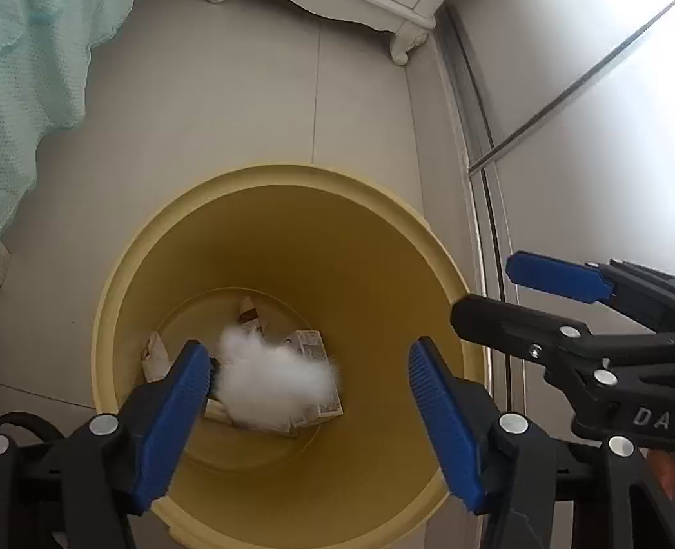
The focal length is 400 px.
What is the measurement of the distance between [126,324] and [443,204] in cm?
55.3

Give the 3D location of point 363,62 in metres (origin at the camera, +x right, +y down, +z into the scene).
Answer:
(0.063, -0.463, 0.782)

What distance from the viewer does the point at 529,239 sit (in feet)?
1.623

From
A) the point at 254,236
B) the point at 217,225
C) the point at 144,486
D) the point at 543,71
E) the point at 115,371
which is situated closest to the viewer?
the point at 144,486

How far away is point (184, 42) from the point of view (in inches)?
23.45

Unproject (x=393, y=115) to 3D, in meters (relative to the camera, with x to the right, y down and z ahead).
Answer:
(0.119, -0.323, 0.763)

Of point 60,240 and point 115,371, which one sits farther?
point 60,240

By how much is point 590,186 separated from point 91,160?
26.31 inches

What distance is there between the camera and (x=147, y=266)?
0.242 m

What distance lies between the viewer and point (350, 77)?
0.746m

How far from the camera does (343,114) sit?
2.302 ft

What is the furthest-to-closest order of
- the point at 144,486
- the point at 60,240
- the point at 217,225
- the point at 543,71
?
the point at 543,71
the point at 60,240
the point at 217,225
the point at 144,486

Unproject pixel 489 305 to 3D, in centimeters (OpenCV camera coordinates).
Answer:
(5.8, 1.2, 14.3)

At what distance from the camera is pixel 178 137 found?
541 mm

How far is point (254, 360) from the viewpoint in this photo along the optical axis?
45.3 cm

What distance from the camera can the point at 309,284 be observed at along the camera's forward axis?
451 millimetres

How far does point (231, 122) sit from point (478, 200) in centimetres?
41.3

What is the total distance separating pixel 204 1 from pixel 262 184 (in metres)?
0.661

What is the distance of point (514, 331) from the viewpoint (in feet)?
0.436

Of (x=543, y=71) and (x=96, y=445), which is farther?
(x=543, y=71)

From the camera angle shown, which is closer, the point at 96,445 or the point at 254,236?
the point at 96,445

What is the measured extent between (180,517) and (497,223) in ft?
1.756

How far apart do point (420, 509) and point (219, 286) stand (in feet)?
1.113
